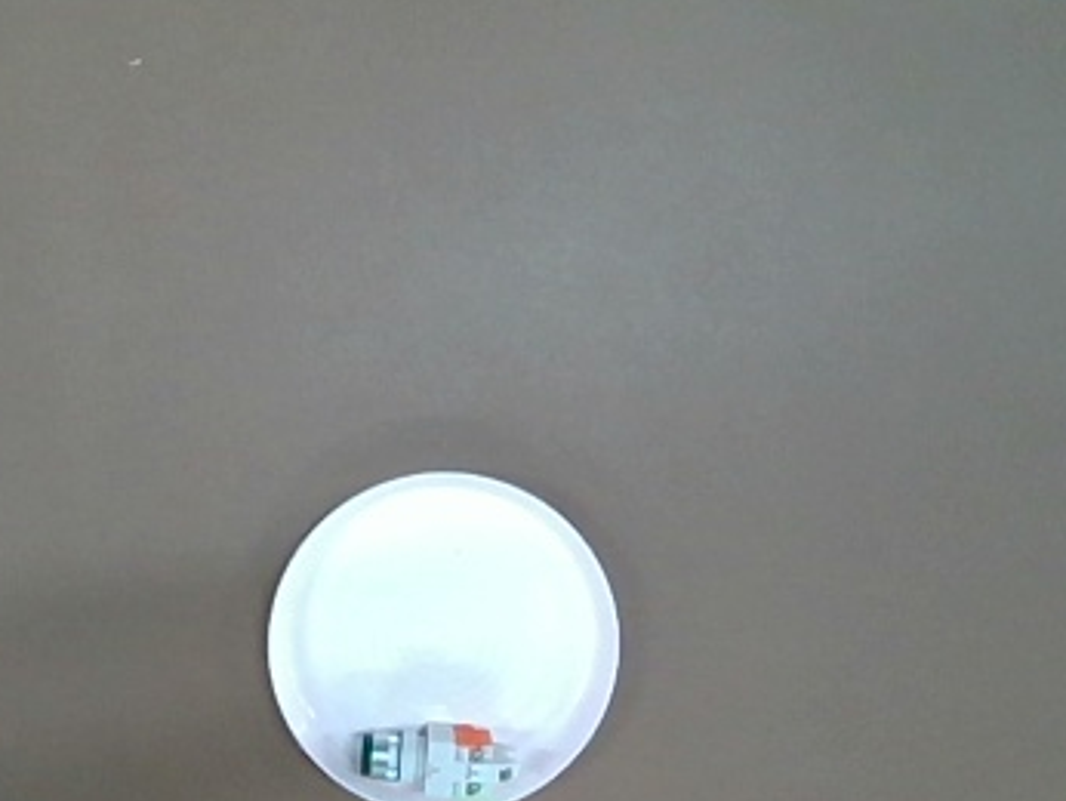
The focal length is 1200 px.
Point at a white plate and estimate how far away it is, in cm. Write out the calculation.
Position in the image: (442, 599)
Edge pixels: (269, 643), (617, 643)
Size in the image = 617 - 269 = 348 px
Actual size ≈ 18.5 cm
Distance = focal length · actual size / size in the image = 1200 · 18.5 / 348 = 63.8 cm
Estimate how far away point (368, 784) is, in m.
0.640
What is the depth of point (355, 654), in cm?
64.6
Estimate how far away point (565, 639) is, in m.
0.640
